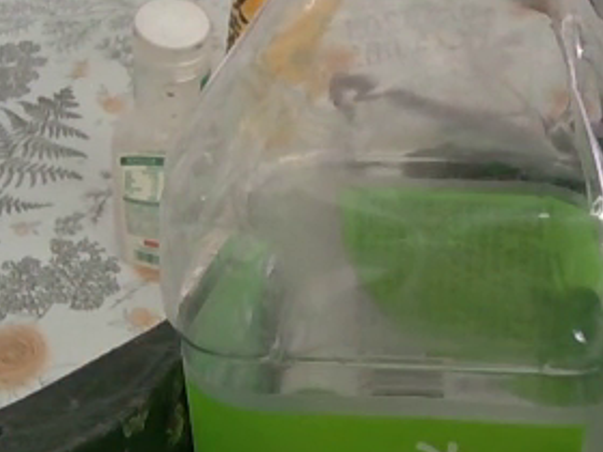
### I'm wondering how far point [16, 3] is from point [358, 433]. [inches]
27.7in

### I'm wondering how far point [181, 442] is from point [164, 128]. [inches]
15.6in

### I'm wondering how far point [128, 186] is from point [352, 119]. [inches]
17.3in

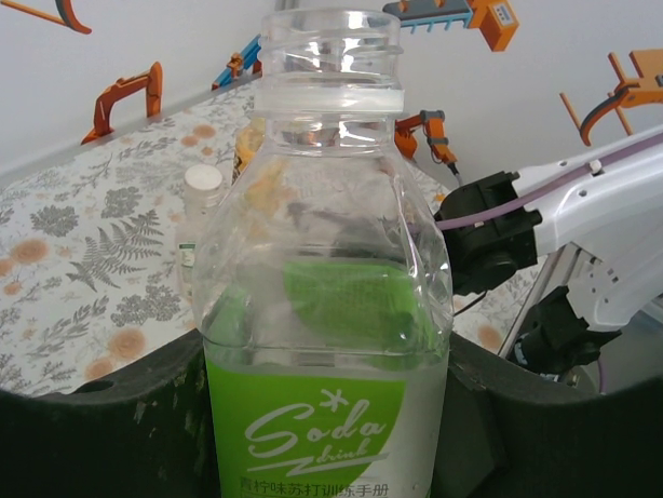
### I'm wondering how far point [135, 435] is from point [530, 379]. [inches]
2.8in

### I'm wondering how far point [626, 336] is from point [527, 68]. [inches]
19.1in

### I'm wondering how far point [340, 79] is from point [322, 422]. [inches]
2.7in

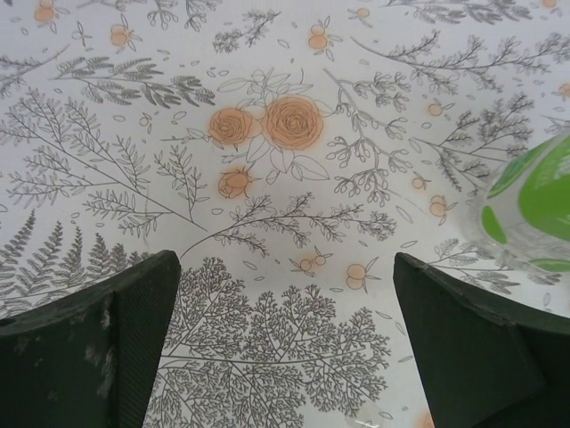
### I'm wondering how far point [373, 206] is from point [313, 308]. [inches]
2.9in

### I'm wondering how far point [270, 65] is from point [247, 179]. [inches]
3.3in

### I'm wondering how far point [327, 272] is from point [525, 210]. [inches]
4.1in

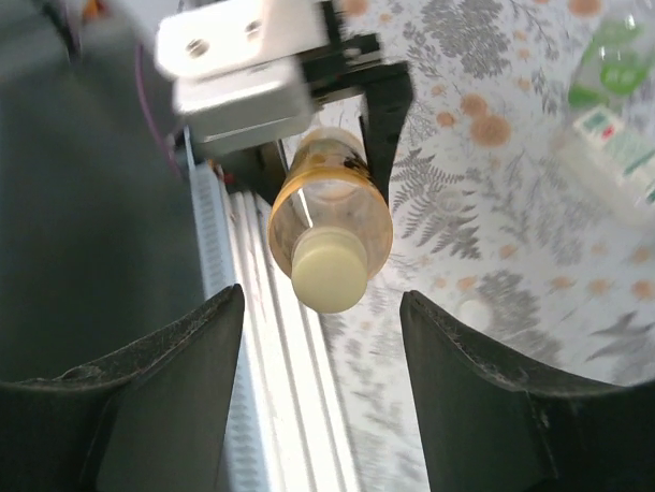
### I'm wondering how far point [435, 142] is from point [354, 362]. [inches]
11.2in

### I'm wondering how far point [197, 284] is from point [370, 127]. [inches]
15.0in

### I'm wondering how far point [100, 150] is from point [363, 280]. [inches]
23.5in

